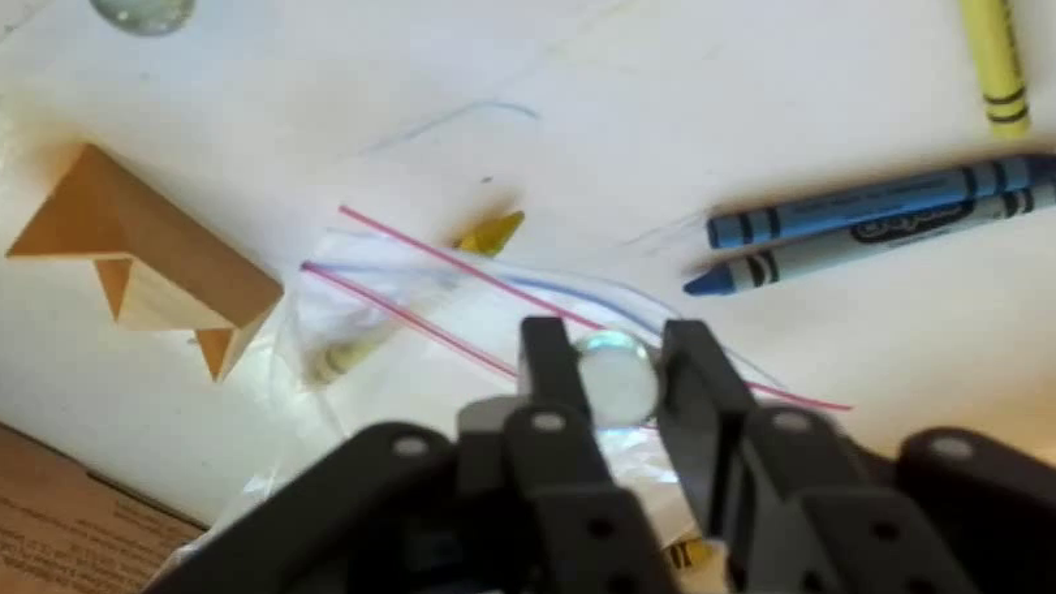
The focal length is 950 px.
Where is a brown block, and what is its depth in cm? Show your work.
Pixel: (179, 283)
Opposite edges: (47, 198), (248, 341)
Apparent span = √((248 − 47)² + (341 − 198)²) = 247 px
True span ≈ 5.4 cm
Depth = focal length × true span / apparent span = 950 × 5.4 / 247 = 20.8 cm
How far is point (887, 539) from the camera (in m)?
0.096
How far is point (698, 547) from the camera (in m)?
0.379
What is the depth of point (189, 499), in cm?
32.4
